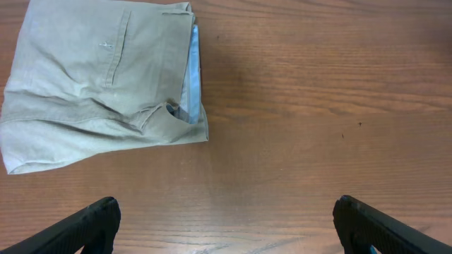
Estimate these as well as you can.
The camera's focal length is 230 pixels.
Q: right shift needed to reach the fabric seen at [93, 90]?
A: No.
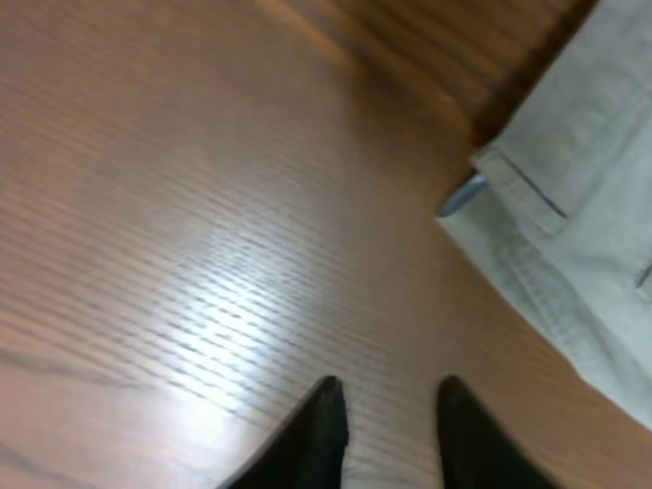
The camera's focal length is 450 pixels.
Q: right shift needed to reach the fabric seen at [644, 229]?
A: Yes.
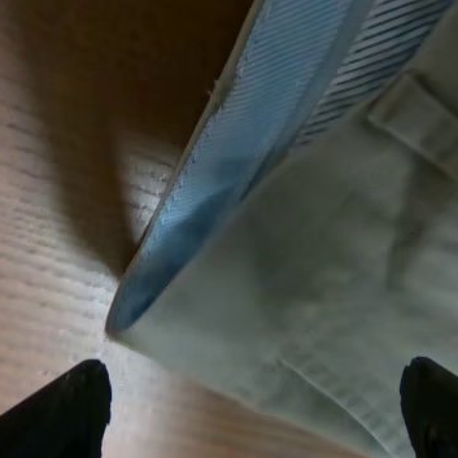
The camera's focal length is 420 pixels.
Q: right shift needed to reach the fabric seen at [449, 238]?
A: Yes.
